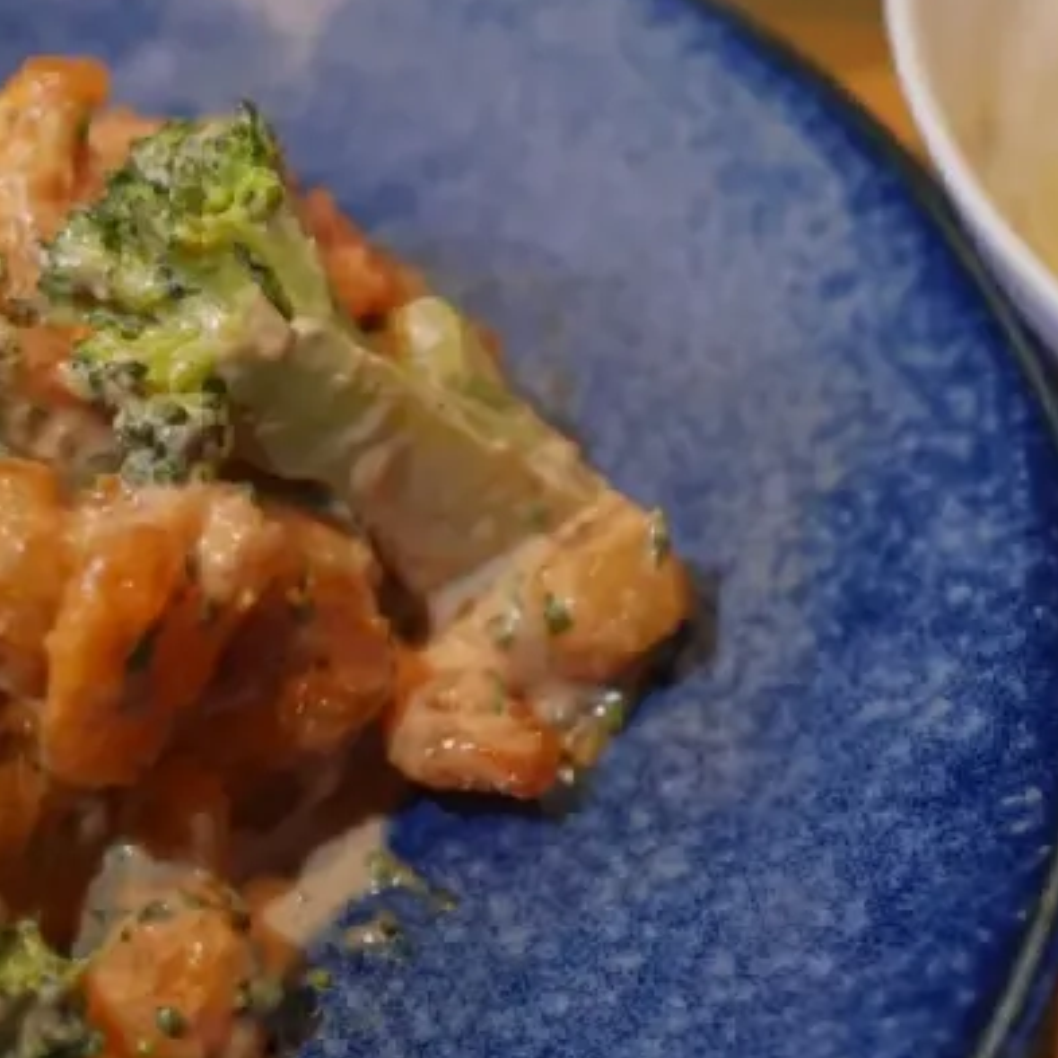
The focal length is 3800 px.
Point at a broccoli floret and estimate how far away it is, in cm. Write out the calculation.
Pixel: (297, 364)
Endpoints: (87, 208), (539, 531)
Size in the image = sqrt((539 - 87)**2 + (531 - 208)**2) = 556 px
Physical size ~ 5.3 cm
Distance from the camera = focal length * physical size / size in the image = 3800 * 5.3 / 556 = 36.2 cm
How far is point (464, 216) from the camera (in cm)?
42.3
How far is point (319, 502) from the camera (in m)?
0.38
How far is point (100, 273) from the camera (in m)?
0.36
